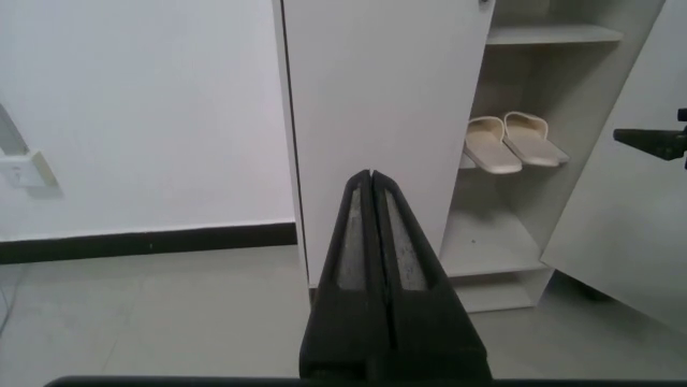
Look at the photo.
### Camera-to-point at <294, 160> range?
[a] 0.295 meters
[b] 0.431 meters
b

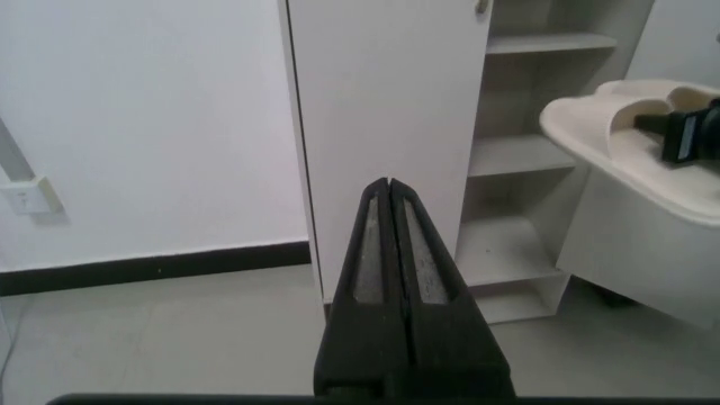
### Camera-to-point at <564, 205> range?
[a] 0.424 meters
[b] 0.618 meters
b

